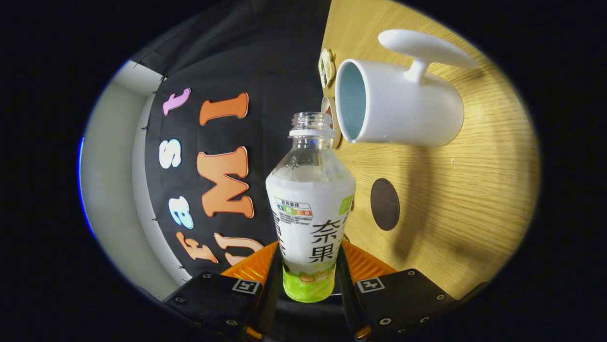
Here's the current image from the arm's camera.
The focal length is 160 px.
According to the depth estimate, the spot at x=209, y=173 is 0.606 m from the camera.
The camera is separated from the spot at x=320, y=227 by 0.086 m.
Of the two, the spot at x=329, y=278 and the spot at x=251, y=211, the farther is the spot at x=251, y=211.
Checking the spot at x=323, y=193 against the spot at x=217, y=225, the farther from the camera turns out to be the spot at x=217, y=225.
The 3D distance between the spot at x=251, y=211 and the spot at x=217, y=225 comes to 0.216 m.
